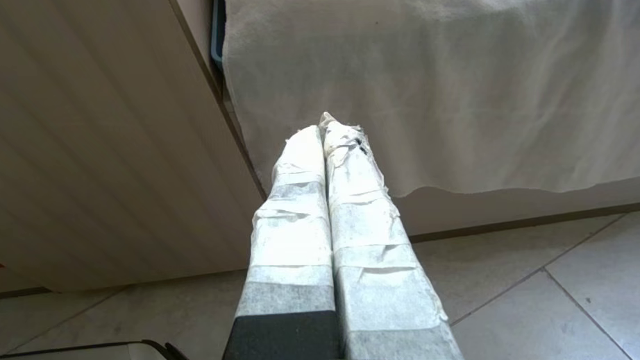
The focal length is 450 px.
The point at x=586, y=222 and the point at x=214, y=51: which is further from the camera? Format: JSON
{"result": "point at x=586, y=222"}

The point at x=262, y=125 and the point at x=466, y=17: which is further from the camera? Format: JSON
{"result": "point at x=262, y=125"}

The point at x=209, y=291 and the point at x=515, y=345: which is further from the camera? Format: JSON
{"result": "point at x=209, y=291"}

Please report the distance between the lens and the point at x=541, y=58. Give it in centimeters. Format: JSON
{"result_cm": 39.9}

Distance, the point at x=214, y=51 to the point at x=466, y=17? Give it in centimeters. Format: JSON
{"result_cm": 21.1}

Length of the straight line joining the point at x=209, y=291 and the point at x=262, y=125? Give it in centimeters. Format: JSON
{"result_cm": 40.9}

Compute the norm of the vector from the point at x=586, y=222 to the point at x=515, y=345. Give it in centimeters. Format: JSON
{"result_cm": 23.3}

